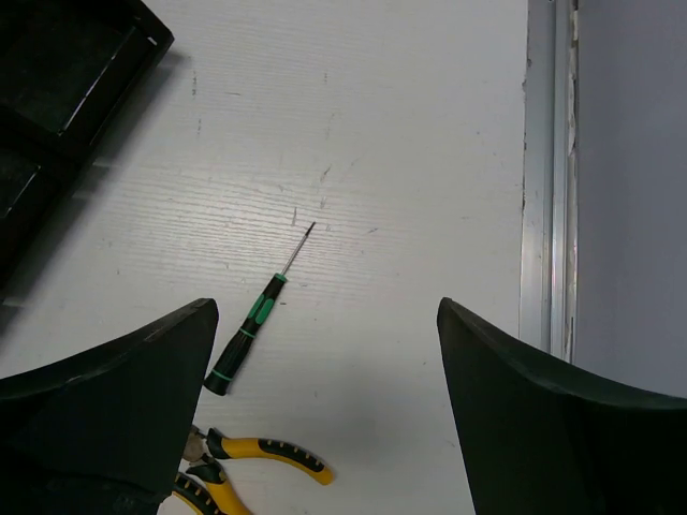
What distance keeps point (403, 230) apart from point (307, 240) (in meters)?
0.08

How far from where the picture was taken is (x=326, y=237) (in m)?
0.34

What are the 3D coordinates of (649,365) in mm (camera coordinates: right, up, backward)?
(221, -73, -300)

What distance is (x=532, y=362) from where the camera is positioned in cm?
9.1

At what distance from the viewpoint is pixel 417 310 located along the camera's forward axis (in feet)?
1.10

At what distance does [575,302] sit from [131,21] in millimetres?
408

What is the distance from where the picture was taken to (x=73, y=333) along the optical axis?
1.026 ft

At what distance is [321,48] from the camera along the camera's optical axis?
0.35 metres

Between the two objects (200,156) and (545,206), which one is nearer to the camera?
(200,156)

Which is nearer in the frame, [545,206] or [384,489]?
[384,489]

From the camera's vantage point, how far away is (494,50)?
14.21 inches

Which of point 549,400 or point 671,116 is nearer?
point 549,400

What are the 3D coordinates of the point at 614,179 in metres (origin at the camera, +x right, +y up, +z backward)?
(0.225, 0.070, -0.346)

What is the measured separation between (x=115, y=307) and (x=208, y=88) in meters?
0.19

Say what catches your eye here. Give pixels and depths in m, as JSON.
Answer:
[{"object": "black-green screwdriver", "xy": [252, 323], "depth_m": 0.315}, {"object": "aluminium rail", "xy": [547, 173], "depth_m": 0.360}]

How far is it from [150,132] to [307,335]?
0.665 ft

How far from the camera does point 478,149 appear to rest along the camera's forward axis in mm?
352

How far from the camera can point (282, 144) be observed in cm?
33.8
